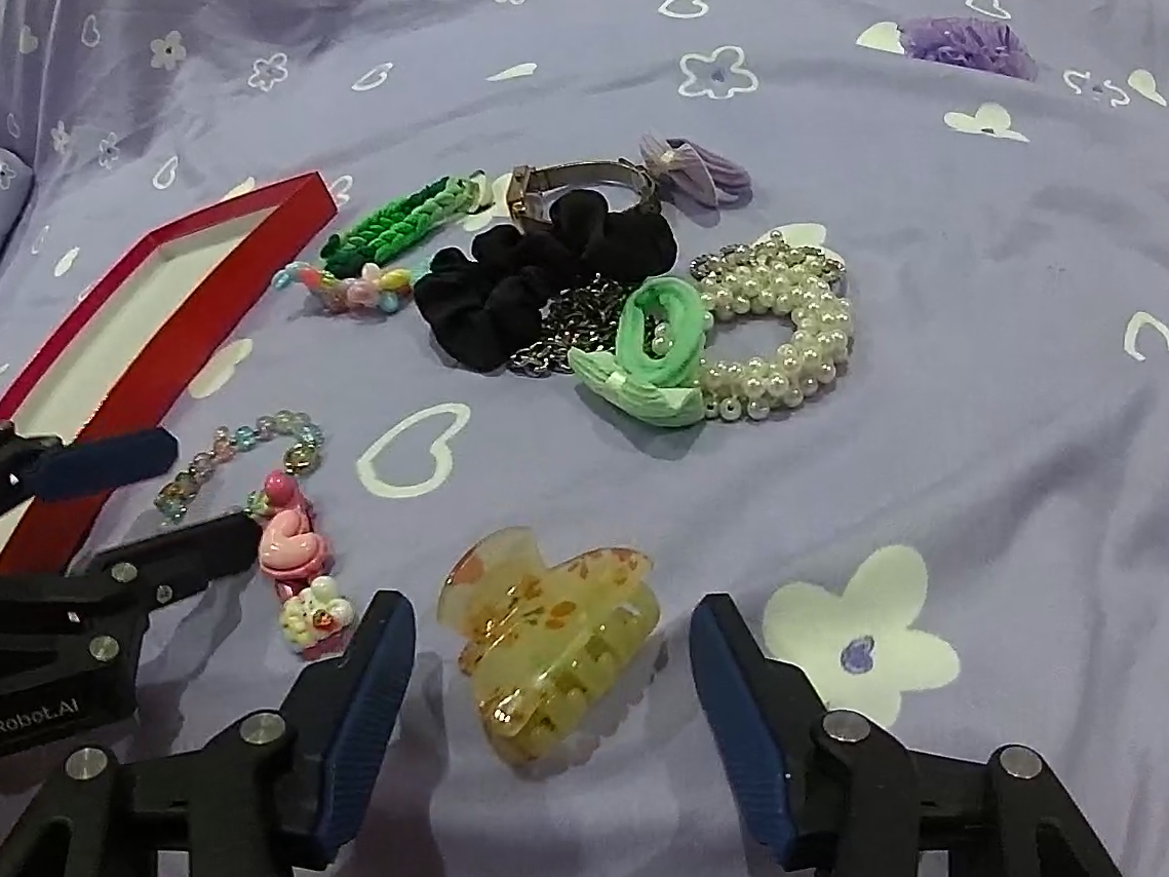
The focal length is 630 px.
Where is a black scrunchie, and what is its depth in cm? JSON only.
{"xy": [480, 309], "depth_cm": 20.3}
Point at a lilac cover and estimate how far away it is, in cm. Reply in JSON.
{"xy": [1079, 523], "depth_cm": 9.9}
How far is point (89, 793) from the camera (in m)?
0.055
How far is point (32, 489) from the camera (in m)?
0.151
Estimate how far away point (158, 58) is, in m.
0.474
